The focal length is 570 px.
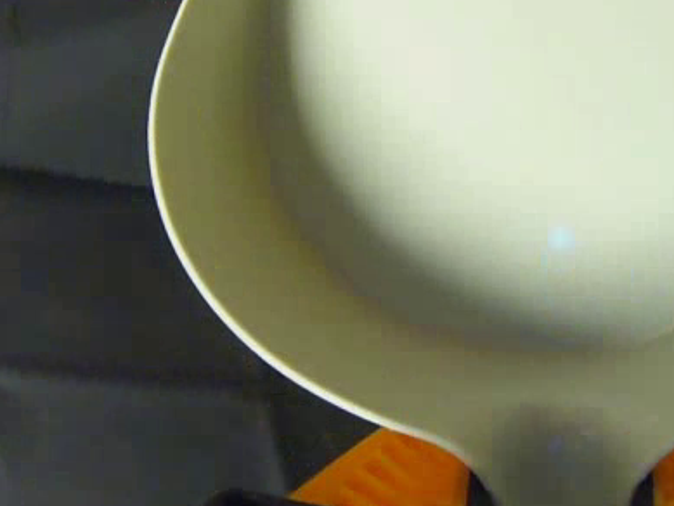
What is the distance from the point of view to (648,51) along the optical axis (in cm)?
12.1

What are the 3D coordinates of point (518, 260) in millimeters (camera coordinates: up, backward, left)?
(-3, -145, -49)

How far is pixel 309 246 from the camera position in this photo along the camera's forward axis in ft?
0.532

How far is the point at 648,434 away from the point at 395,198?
0.317 ft

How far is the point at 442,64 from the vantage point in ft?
0.470

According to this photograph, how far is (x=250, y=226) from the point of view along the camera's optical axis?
153 mm

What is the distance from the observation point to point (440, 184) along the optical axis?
151 mm

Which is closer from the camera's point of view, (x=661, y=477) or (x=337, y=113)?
(x=661, y=477)

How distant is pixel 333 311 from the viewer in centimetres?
14.6

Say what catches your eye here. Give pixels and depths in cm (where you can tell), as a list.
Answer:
- black booth cloth [11, 265]
- cream dustpan [548, 127]: 13.7 cm

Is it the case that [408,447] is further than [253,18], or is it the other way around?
[253,18]

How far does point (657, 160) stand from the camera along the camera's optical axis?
12.7 centimetres

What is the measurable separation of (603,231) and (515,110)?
0.045 metres

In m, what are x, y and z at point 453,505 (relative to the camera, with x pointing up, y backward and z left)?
(-0.054, -0.093, -0.016)

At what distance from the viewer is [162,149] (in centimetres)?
13.7

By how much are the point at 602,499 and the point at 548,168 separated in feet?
0.317

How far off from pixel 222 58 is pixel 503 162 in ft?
0.294
